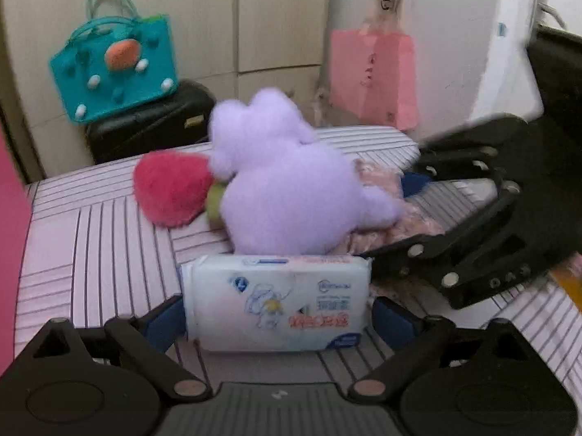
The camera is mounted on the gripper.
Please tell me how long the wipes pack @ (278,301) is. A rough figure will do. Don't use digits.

eight centimetres

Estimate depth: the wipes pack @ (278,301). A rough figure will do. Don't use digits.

thirteen centimetres

